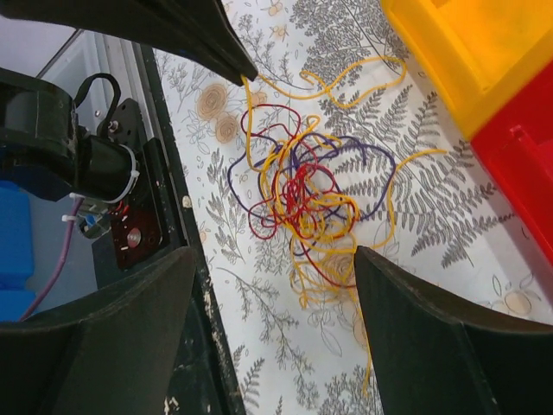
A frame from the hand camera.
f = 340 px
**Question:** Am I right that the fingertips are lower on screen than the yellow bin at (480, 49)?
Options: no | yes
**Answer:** yes

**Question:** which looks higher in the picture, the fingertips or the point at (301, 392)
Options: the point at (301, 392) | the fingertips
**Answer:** the fingertips

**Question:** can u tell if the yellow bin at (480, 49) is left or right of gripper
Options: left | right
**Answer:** right

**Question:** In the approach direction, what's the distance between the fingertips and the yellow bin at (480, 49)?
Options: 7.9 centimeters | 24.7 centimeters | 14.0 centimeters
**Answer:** 14.0 centimeters

